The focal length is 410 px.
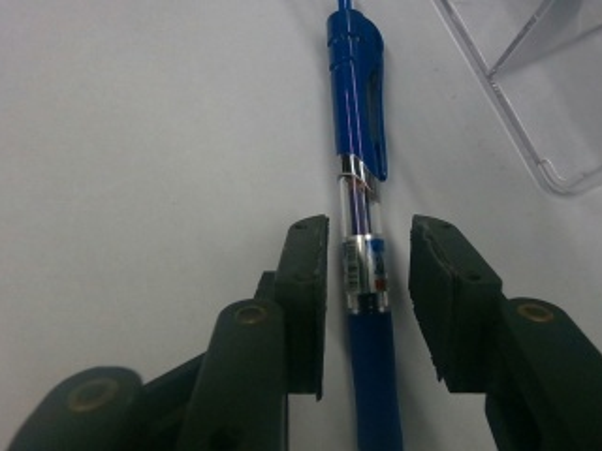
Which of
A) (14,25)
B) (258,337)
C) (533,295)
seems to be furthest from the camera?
(14,25)

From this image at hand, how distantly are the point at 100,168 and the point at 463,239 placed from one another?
105 millimetres

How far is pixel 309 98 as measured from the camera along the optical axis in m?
0.12

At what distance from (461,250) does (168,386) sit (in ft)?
0.19

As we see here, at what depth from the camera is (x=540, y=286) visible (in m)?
0.11

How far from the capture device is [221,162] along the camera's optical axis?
12.3 cm

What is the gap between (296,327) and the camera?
70 mm

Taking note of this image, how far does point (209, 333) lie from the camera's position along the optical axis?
0.12m

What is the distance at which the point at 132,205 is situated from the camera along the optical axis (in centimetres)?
12.4

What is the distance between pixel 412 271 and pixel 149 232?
76mm

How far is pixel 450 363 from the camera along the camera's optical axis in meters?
0.07

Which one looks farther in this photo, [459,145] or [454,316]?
[459,145]

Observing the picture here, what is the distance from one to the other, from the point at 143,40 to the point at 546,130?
126 millimetres

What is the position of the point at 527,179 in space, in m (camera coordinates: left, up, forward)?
(-0.067, 0.014, 0.115)

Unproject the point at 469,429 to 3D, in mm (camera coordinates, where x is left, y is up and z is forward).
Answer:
(-46, -56, 108)

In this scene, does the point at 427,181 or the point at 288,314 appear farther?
the point at 427,181

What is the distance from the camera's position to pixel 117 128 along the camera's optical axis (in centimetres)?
12.7
